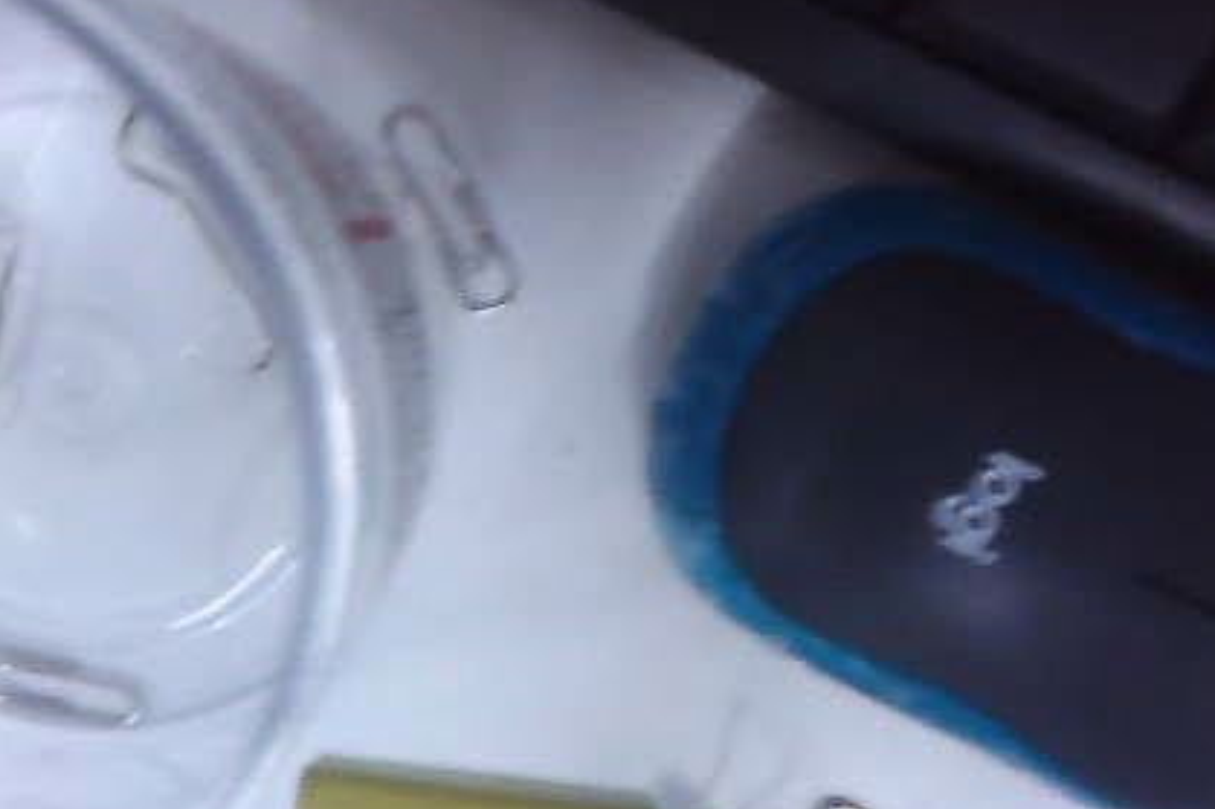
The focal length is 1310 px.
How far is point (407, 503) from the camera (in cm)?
17.6
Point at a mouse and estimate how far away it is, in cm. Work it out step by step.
Pixel: (1106, 526)
Opposite edges: (951, 729), (1144, 279)
Size in pixels = sqrt((1144 - 951)^2 + (729 - 279)^2) = 490 px
Physical size ≈ 5.3 cm
Depth = focal length * physical size / size in pixels = 1310 * 5.3 / 490 = 14.2 cm
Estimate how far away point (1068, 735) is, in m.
0.145
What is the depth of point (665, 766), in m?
0.182
